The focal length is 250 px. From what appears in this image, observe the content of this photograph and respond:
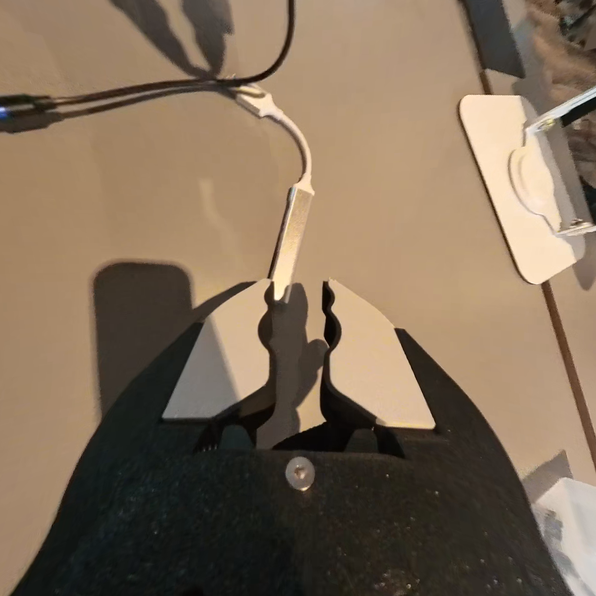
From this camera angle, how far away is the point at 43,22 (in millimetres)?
142

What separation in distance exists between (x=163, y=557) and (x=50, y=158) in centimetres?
18.6

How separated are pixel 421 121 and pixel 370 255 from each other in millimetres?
164

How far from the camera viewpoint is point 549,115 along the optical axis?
297mm

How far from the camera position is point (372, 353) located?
8.4 centimetres

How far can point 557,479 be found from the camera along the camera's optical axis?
9.78 inches

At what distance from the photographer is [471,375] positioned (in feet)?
0.744

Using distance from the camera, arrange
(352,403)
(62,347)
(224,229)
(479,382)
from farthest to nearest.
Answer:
(479,382) → (224,229) → (62,347) → (352,403)

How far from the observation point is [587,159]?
2.233m

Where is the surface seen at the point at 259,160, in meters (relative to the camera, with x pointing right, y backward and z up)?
(-0.028, -0.180, 0.099)

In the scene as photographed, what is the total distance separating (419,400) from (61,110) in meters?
0.223

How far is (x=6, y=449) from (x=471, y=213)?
379 millimetres

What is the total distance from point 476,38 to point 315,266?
0.394 meters

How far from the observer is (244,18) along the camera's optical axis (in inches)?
7.58

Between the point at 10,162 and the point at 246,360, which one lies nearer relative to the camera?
the point at 246,360

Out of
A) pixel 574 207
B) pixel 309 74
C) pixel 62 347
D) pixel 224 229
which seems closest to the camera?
pixel 62 347

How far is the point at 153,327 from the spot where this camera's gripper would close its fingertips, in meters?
0.085

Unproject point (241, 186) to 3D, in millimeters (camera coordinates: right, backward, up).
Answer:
(-39, -172, 77)

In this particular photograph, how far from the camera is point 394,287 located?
20.9cm

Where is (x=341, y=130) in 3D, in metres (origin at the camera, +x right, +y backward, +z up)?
(0.037, -0.212, 0.142)

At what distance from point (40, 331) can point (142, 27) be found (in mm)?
198

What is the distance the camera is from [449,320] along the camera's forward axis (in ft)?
0.743

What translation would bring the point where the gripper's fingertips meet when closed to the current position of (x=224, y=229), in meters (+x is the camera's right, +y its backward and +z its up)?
(-0.049, -0.019, 0.037)

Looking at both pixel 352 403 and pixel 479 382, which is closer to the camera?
pixel 352 403

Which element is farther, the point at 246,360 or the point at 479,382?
the point at 479,382

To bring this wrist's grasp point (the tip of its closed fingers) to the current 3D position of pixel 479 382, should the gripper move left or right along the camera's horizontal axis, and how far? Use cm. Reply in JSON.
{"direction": "right", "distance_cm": 16.6}

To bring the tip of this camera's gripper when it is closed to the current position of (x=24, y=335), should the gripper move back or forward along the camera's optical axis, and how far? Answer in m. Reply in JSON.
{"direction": "back", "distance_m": 0.025}
